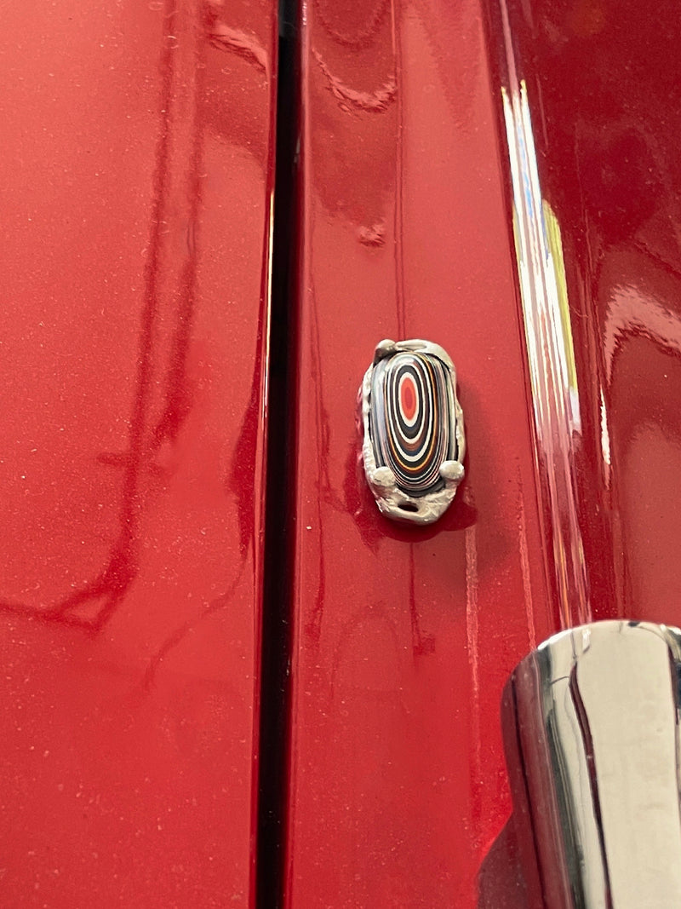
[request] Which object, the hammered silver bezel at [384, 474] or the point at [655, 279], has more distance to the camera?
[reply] The point at [655, 279] is further.
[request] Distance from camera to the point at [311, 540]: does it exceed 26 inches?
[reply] No
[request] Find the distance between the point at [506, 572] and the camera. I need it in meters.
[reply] It's roughly 0.356 meters from the lens.
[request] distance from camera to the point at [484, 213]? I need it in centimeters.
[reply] Close to 40.5 centimeters.
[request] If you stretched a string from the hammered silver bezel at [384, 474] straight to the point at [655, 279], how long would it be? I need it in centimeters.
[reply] Just about 10.9 centimeters.
